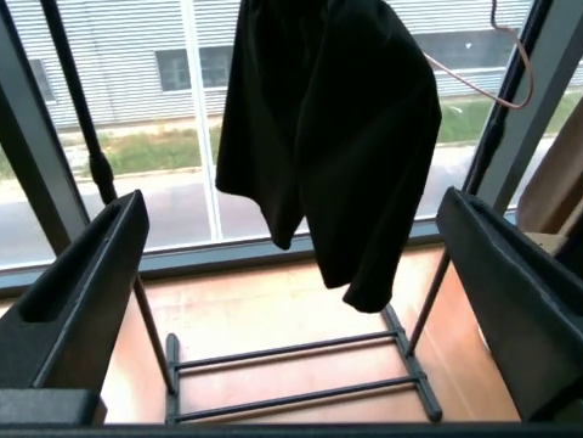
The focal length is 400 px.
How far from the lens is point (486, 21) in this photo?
1.108m

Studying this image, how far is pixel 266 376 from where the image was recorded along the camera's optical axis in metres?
1.170

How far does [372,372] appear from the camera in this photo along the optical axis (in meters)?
1.205

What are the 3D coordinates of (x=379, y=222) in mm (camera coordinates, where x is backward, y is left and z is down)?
(-628, -136, 5)

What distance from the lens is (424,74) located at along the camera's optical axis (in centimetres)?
51.7

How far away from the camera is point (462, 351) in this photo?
1.289 m

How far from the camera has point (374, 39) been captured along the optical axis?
52.6cm

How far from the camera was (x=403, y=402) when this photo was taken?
113.7 centimetres

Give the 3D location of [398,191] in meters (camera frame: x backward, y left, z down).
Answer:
(-0.581, -0.153, -0.039)

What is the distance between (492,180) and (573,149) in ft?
0.845

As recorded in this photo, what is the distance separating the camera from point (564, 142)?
128.8 centimetres

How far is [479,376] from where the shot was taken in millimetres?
1225

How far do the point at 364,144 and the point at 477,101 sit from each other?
848 millimetres

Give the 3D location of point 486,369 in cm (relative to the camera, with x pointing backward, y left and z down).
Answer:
(-124.5, -59.6, 46.2)
